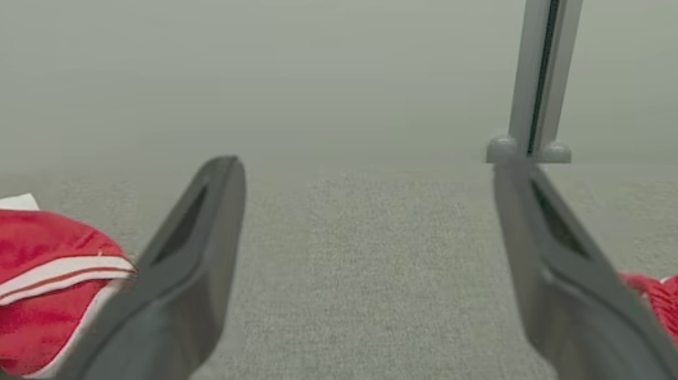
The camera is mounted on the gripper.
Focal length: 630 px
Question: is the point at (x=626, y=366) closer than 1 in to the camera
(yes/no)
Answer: No

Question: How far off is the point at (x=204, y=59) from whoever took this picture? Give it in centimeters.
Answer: 77.2 cm

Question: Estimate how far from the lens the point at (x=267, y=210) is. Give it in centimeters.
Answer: 43.1 cm

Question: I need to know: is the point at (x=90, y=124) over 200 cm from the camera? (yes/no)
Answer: No

